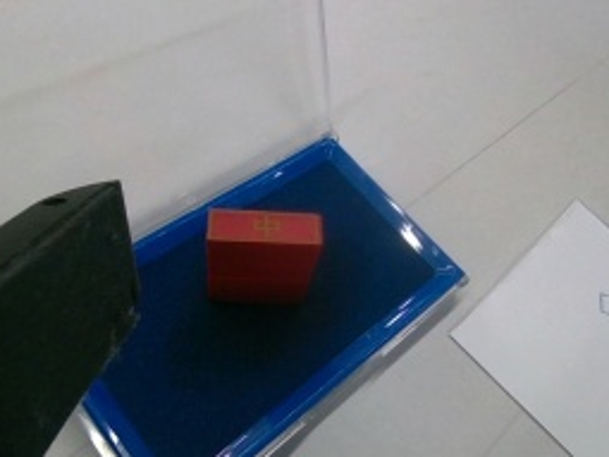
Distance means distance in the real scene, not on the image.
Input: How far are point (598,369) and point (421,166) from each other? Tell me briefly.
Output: Somewhere around 11.8 cm.
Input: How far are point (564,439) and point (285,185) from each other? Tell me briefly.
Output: Somewhere around 14.5 cm.
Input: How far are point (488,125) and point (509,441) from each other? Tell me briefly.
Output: Somewhere around 16.0 cm.
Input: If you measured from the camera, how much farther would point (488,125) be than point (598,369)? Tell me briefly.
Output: 6.8 cm.
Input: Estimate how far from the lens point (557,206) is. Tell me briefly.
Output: About 24.5 cm from the camera.
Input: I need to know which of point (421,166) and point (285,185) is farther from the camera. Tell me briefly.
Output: Point (421,166), it's more distant.
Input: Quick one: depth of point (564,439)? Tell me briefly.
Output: The depth is 18.3 cm.
